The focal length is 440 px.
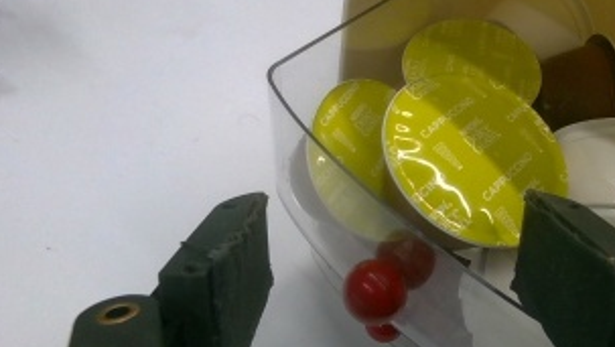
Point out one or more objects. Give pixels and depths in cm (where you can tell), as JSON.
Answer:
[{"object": "white tabletop", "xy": [96, 143], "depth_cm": 31.2}, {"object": "capsule-filled clear drawer", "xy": [451, 339]}]

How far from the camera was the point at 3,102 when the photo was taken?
328mm

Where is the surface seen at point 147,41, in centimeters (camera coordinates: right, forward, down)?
(-13.2, 38.5, -10.9)

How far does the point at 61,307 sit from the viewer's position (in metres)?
0.239

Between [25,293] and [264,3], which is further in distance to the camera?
[264,3]

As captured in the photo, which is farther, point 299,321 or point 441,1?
point 299,321

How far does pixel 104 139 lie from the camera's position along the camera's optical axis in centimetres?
31.4

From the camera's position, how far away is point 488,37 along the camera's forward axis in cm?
16.8

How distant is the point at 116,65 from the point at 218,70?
76mm

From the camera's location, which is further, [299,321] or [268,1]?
[268,1]

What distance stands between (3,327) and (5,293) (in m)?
0.019

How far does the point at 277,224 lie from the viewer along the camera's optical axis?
0.280m

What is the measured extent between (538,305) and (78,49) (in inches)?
15.22

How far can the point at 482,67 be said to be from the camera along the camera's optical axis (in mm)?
161

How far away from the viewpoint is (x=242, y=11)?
16.78 inches

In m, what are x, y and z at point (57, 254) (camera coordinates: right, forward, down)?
(-0.138, 0.258, 0.046)

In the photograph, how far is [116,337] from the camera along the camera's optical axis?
0.201ft

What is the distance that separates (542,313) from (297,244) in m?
0.198
